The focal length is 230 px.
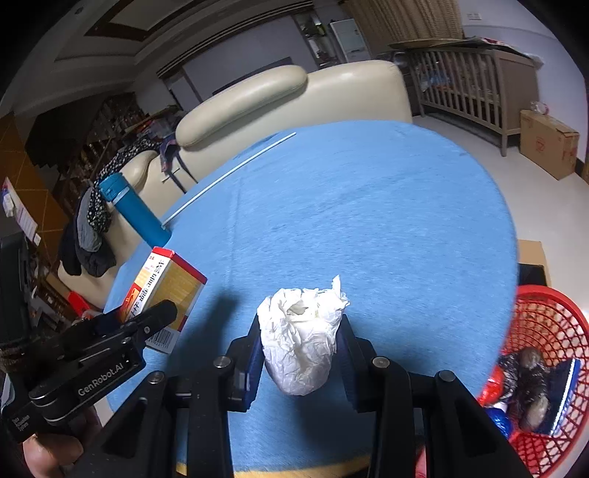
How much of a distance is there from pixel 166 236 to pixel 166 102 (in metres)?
4.791

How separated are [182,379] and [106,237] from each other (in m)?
1.292

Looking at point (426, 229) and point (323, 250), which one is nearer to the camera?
point (426, 229)

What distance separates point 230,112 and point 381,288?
74.0cm

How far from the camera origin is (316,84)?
0.614 metres

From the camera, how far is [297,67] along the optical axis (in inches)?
23.12

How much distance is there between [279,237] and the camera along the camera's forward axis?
311mm

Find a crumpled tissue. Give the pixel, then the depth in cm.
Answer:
(300, 340), 9.8 cm

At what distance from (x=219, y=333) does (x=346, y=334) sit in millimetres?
184

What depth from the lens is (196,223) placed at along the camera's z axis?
484mm

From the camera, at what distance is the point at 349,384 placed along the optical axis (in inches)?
3.03

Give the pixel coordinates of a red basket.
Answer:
(545, 331)

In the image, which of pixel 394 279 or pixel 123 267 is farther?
pixel 123 267

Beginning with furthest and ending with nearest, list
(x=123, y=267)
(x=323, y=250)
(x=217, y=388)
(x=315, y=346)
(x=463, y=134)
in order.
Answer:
(x=463, y=134)
(x=123, y=267)
(x=323, y=250)
(x=315, y=346)
(x=217, y=388)

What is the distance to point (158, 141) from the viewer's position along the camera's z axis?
839mm

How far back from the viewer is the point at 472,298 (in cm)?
15.2

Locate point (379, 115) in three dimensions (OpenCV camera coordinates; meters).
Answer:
(0.301, -0.532, 0.680)

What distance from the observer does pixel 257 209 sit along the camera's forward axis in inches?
15.62

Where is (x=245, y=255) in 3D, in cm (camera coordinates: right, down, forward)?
(-7.4, -0.4, 31.5)
